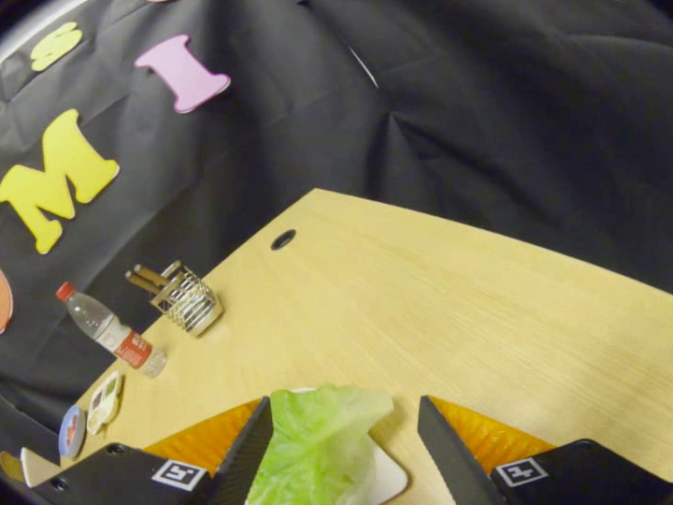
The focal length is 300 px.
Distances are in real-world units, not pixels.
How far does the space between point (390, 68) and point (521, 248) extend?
712 millimetres

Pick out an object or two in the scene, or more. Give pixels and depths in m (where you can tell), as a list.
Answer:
- white tray (376, 492)
- wooden table (478, 319): 0.203 m
- wire rack (185, 298)
- water bottle (110, 330)

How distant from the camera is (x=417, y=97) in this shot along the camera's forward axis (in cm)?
68.1

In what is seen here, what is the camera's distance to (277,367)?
0.930 feet

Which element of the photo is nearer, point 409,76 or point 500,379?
point 500,379

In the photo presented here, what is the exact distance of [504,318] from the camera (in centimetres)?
18.9

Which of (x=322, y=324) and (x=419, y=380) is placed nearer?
(x=419, y=380)

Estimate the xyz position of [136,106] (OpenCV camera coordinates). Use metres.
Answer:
(-0.541, -0.455, 0.567)

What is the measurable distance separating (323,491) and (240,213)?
774mm

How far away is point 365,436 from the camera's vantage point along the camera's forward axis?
6.17 inches

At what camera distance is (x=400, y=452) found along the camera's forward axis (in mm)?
146

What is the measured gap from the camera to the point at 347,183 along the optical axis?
0.897 meters

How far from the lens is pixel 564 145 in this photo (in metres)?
0.435

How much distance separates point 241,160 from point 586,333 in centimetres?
82.2

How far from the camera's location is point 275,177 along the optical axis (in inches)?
31.83

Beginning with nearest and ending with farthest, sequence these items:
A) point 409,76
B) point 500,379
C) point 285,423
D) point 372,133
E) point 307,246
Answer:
point 500,379 < point 285,423 < point 307,246 < point 409,76 < point 372,133

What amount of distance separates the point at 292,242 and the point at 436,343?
0.376 m

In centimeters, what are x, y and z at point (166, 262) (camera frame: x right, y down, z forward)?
(-45.8, 2.4, 71.9)
